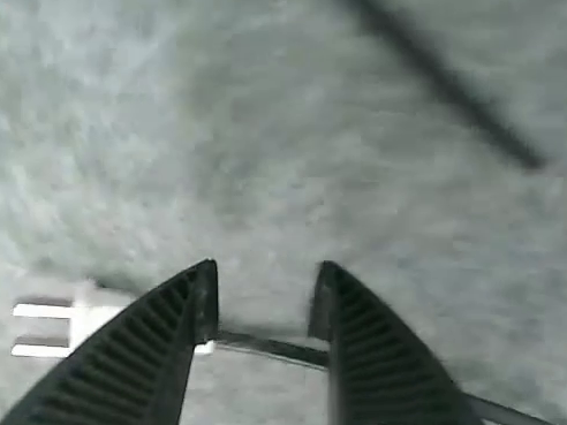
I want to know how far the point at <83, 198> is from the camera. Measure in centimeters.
13.4 centimeters.

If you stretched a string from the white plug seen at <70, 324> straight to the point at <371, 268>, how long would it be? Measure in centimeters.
8.8 centimeters.

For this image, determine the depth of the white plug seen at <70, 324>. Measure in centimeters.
15.1 centimeters.

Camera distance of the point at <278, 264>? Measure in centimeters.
14.2 centimeters.

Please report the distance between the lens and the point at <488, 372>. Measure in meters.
0.157 meters.

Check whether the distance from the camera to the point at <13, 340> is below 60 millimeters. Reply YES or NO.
NO.

